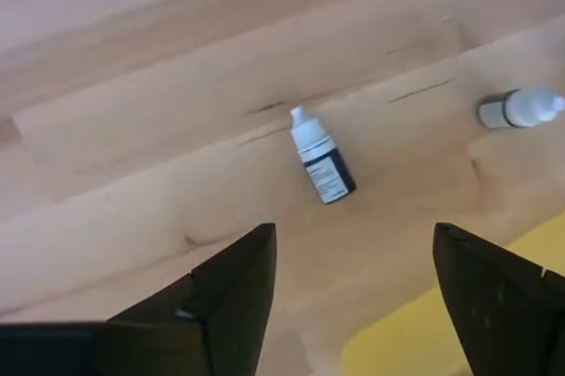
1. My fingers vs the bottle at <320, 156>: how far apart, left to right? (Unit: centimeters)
Laterally, the bottle at <320, 156> lies away from the gripper tips by 1.4 cm to the left.
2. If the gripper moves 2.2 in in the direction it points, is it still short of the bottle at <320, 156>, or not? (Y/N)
Y
